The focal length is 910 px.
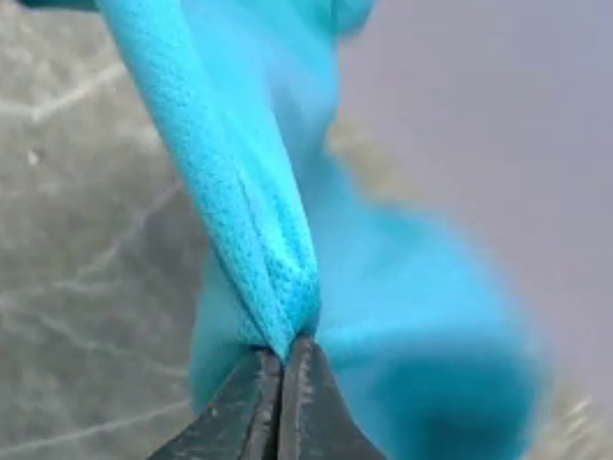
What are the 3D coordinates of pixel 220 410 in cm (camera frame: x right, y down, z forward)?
(-1.0, 2.2, 11.1)

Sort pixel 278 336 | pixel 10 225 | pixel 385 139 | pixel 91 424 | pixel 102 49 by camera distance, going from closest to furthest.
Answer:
pixel 278 336, pixel 91 424, pixel 10 225, pixel 102 49, pixel 385 139

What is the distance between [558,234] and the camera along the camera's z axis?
0.769 metres

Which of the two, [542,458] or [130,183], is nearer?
[130,183]

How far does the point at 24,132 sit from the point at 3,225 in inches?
3.24

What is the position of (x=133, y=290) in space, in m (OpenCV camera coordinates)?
(-0.126, 0.044, 0.665)

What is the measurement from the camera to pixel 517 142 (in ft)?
2.478

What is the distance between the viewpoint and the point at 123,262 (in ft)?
2.206

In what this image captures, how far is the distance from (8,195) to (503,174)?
0.402 m

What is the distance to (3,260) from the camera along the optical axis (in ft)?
2.066

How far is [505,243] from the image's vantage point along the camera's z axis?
810 millimetres

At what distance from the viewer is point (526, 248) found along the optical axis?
2.615 ft

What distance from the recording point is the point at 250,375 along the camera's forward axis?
126mm

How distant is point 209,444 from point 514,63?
67.0cm

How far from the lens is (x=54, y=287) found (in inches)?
25.10

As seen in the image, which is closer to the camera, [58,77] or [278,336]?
[278,336]

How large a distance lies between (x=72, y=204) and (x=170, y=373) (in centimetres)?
14.5
